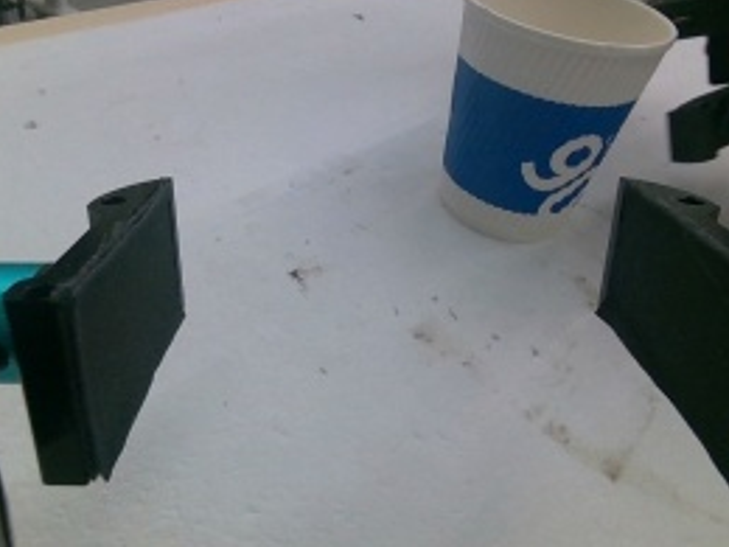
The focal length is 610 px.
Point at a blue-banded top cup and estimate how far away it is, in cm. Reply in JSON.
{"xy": [564, 43], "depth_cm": 20.3}
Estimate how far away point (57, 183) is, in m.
0.253
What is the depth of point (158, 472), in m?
0.160
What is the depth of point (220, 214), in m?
0.251
